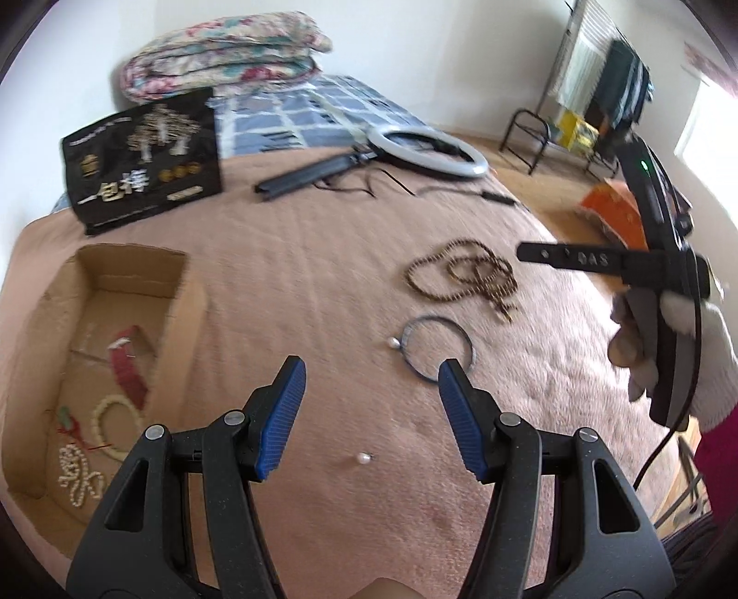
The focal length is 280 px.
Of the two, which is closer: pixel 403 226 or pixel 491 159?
pixel 403 226

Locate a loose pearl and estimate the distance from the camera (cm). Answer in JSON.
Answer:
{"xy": [364, 457], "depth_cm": 17.4}

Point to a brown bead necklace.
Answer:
(465, 274)

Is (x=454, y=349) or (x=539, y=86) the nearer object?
(x=454, y=349)

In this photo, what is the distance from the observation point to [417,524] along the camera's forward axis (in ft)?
0.486

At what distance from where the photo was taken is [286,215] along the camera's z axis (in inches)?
12.89

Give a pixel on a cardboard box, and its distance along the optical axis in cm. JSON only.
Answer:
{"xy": [182, 296], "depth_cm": 16.9}

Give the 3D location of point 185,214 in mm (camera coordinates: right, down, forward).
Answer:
(-241, -100, 304)

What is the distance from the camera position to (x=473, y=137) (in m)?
1.733

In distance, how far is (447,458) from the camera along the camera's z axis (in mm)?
183

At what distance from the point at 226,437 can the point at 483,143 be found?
7.004ft

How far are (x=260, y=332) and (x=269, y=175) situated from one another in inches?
10.20

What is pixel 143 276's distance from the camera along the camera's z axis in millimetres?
204

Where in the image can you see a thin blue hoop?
(436, 351)

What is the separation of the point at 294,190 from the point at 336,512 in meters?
0.367

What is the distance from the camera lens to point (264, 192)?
340 millimetres

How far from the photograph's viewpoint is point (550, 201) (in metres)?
1.319

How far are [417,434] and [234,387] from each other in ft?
0.470

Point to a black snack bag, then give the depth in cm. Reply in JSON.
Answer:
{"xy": [144, 158], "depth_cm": 24.2}

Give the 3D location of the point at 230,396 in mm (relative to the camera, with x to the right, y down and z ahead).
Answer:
(-105, 80, 186)

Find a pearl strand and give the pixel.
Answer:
[76,477]

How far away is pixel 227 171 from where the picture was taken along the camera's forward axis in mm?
370

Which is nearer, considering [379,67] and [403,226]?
[403,226]
